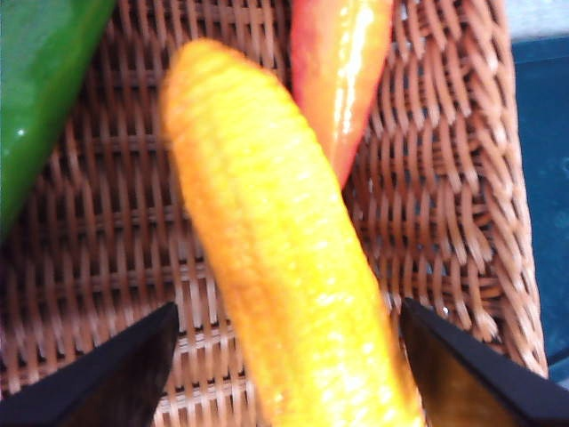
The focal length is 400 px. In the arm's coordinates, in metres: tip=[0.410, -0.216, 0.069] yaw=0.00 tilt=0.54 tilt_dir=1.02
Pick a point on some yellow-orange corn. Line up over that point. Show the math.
Yellow-orange corn: at (276, 268)
Where the gripper would land: (294, 311)
Error right in the picture ≈ -0.008 m
Error up in the picture ≈ 0.014 m
Picture right, in the arm's axes = (cos(yaw), sin(yaw)) = (cos(0.00), sin(0.00)) = (1.000, 0.000)
Picture up, in the arm's axes = (-sin(yaw), cos(yaw)) = (0.000, 1.000)
Move = error right × picture right + error up × picture up = -0.008 × (1.000, 0.000) + 0.014 × (0.000, 1.000) = (-0.008, 0.014) m
Goal = tip + move = (0.410, -0.216) + (-0.008, 0.014) = (0.402, -0.202) m
Distance to move = √((-0.008)² + 0.014²) = 0.016 m
Lined up already (within 0.02 m)? 0.016 < 0.02, so yes
